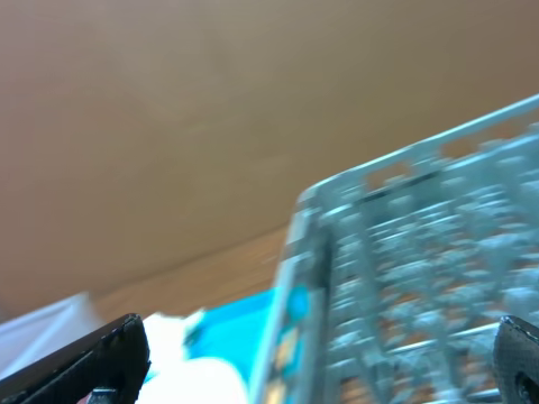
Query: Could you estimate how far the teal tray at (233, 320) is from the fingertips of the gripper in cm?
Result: 40.5 cm.
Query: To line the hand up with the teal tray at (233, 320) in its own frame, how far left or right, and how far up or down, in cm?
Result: Left by 11.2 cm and down by 26.2 cm.
